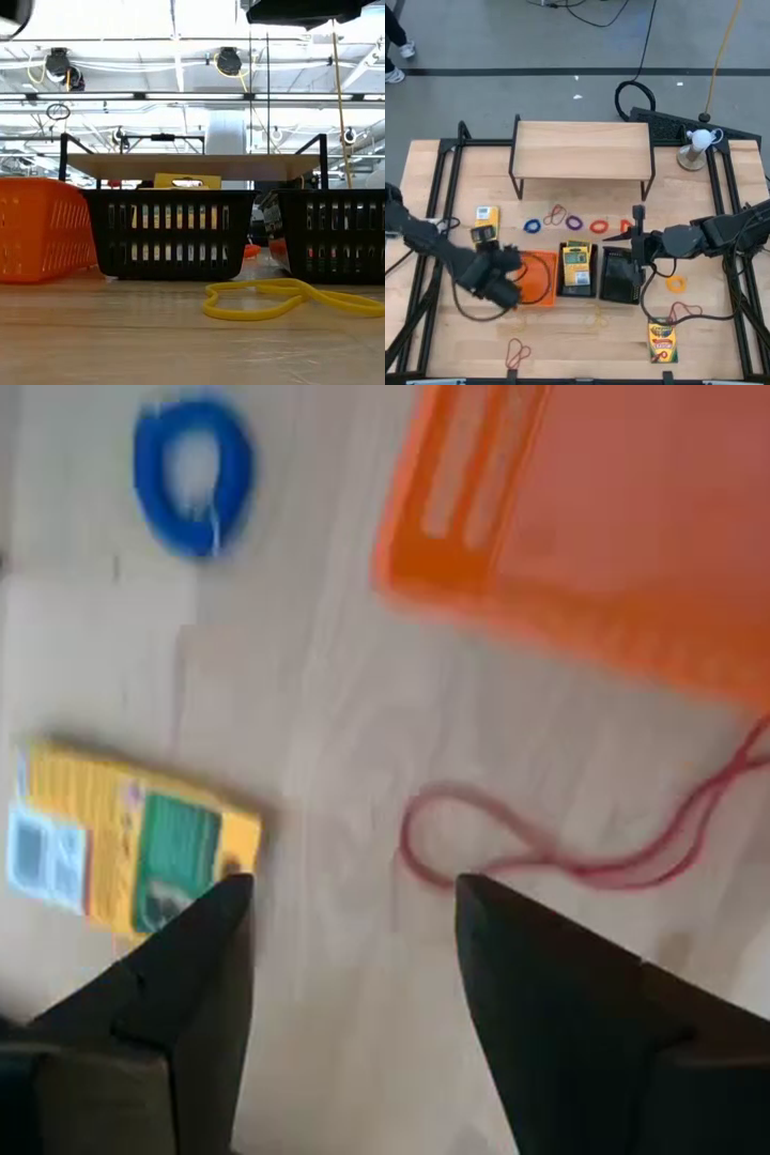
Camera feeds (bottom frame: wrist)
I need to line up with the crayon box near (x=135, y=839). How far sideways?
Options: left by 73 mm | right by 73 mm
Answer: left by 73 mm
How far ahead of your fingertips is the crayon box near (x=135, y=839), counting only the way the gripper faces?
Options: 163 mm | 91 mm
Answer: 163 mm
